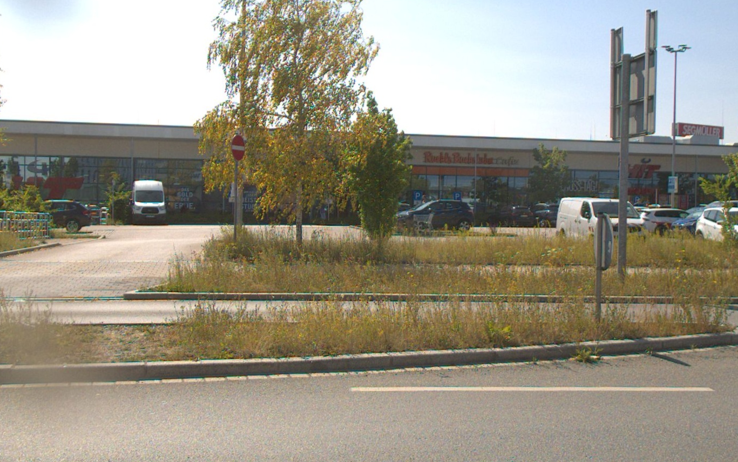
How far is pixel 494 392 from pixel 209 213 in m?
55.3

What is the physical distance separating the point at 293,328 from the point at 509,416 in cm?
270

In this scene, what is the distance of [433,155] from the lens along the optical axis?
70706 mm

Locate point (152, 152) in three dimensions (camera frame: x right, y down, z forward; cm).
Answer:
(-1631, -560, 6535)

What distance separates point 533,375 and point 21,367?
169 inches

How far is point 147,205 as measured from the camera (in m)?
53.7

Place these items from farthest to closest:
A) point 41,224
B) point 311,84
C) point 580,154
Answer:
point 580,154 > point 41,224 > point 311,84

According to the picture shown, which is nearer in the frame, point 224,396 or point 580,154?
point 224,396

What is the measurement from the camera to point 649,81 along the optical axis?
15.4 meters

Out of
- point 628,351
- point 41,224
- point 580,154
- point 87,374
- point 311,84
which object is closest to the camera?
point 87,374

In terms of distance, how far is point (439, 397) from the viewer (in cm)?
677

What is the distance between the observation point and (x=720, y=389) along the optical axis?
7.26m

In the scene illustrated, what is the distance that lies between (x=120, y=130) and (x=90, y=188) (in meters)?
6.38

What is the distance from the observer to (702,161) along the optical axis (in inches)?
3018

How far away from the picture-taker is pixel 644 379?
758 centimetres

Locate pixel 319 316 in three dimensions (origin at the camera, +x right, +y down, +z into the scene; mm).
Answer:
(-483, 795, 8493)

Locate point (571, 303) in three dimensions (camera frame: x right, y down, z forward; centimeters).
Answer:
(205, 70, 885)

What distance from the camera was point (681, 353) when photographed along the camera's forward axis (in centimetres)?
881

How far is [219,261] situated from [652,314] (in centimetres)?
868

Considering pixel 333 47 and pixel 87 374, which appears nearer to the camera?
pixel 87 374

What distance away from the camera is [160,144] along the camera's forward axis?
215 feet

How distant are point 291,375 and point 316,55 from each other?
16.4 metres

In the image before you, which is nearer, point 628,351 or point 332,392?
point 332,392
